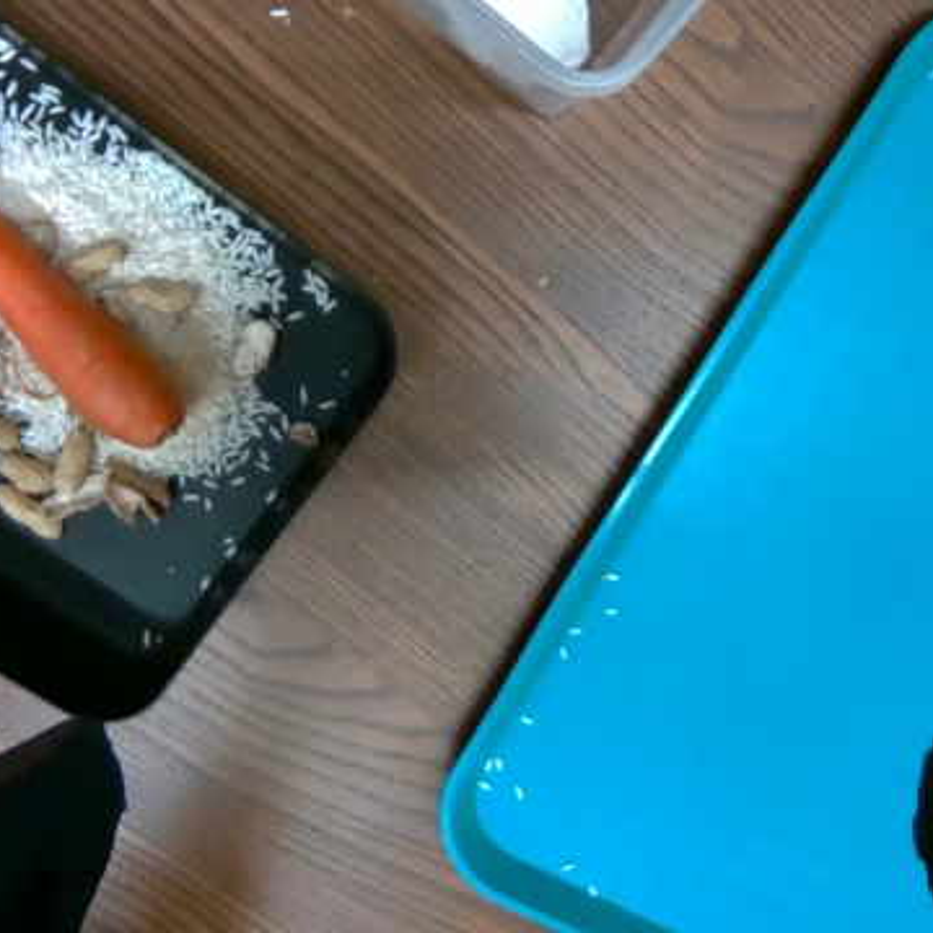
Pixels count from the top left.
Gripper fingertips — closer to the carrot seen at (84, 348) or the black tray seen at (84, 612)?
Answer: the carrot
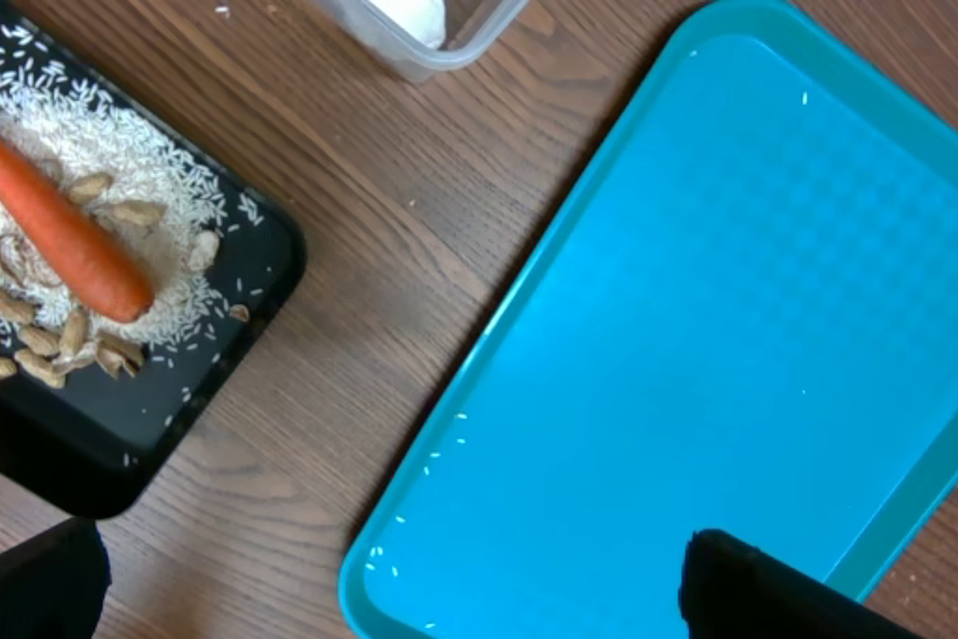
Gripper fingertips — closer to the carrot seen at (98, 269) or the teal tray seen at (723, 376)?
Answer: the carrot
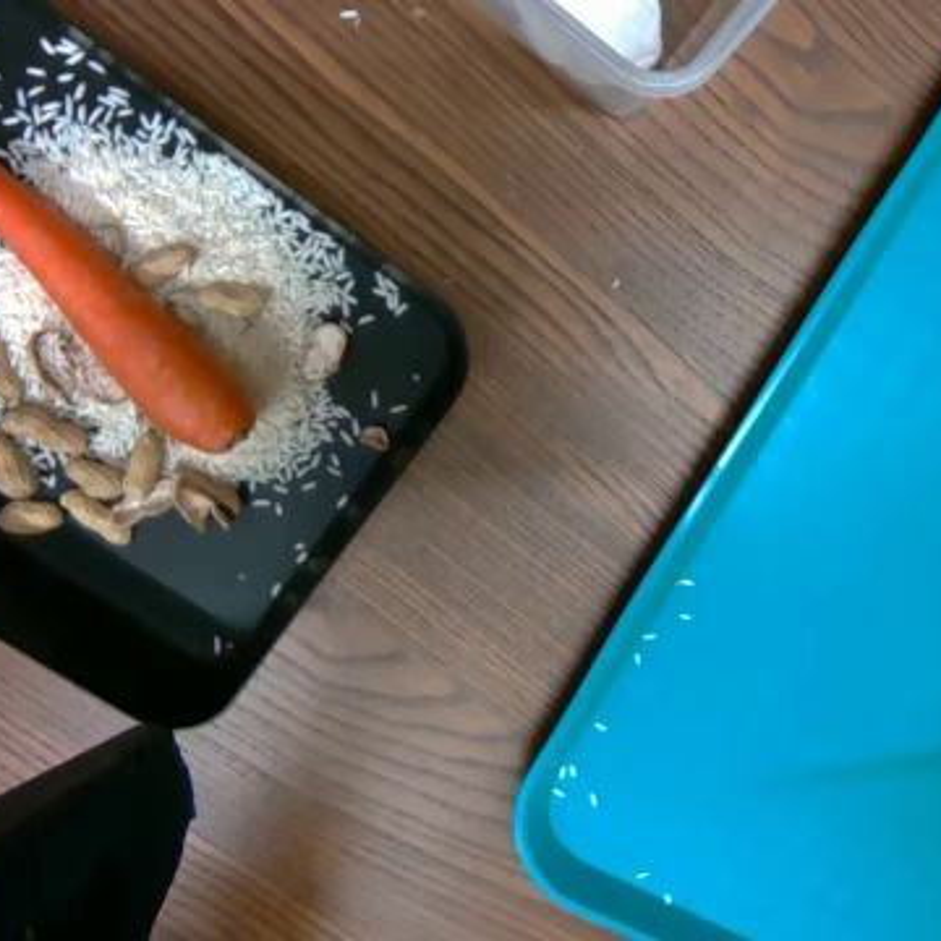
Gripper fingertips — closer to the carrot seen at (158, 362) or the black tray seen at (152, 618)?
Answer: the carrot
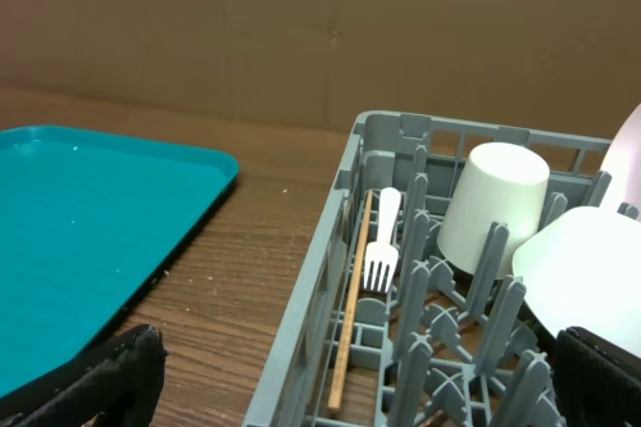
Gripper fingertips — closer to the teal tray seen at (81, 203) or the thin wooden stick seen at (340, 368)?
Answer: the thin wooden stick
